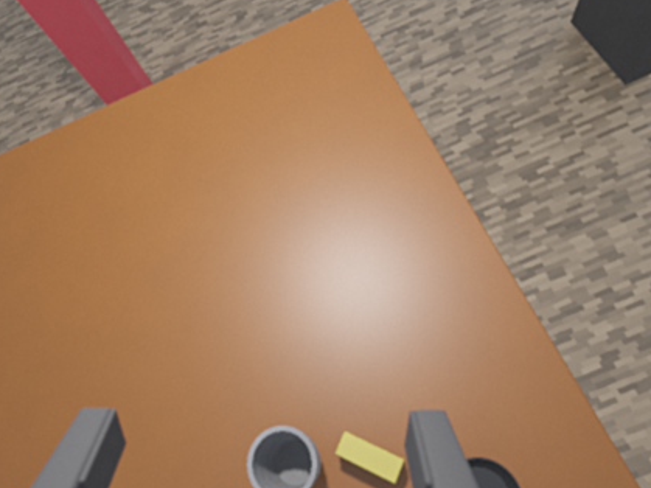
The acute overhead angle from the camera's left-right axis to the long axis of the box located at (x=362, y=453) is 24°.
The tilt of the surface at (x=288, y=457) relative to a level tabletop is 0°.
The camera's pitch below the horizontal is 64°.
